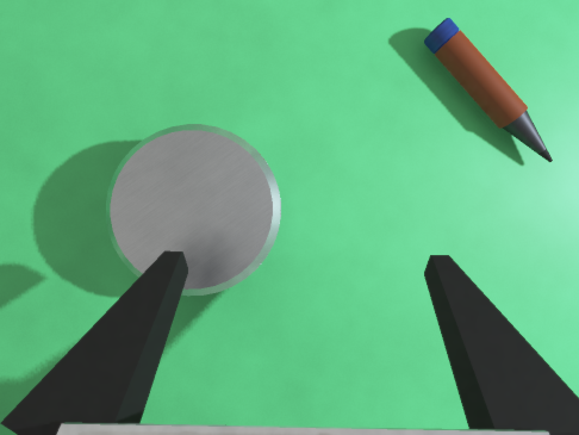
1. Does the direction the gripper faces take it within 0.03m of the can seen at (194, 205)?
no
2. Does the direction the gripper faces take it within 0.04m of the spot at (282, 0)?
no
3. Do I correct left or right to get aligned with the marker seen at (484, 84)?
right
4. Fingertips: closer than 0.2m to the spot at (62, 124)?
yes
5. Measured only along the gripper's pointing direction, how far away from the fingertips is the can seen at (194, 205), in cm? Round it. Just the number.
3
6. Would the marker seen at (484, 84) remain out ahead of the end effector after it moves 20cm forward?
no
